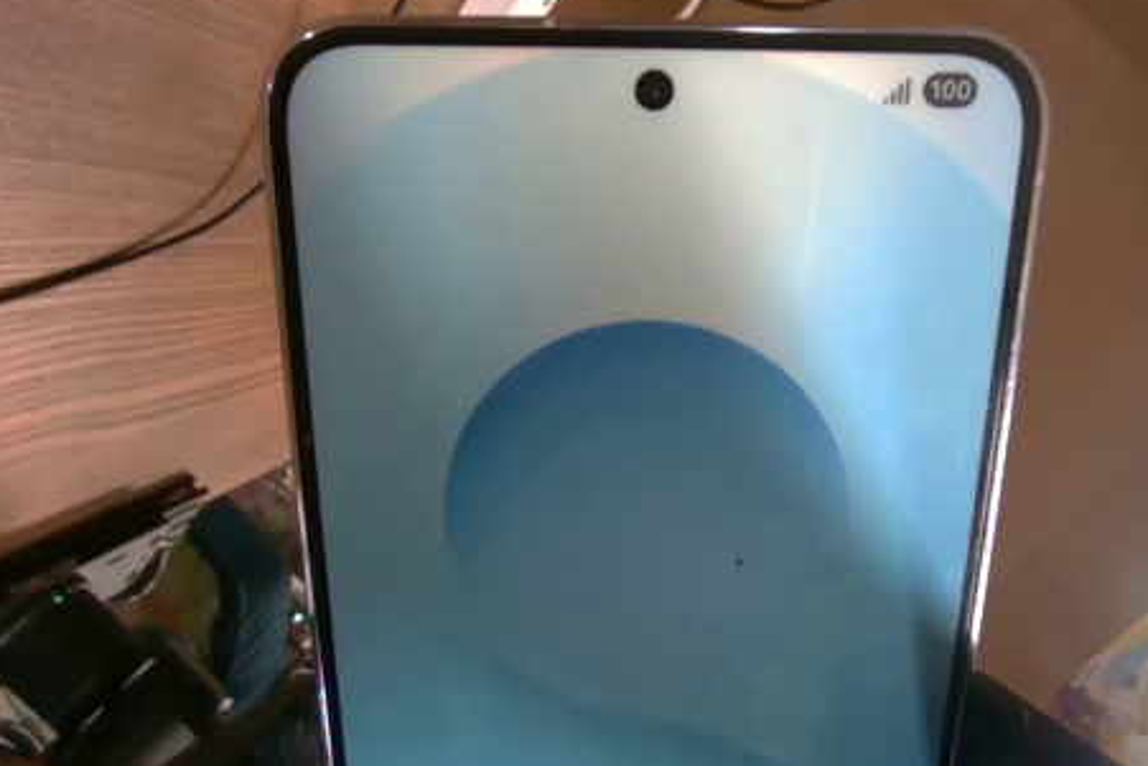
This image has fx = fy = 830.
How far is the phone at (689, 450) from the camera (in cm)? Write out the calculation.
Physical size ≈ 7.3 cm
Opposite edges: (296, 450), (1001, 450)
Apparent size = 1001 − 296 = 705 px
Distance = focal length × physical size / apparent size = 830 × 7.3 / 705 = 8.6 cm
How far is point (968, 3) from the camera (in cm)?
76.2
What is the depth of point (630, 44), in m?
0.075
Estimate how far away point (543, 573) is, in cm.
9.0
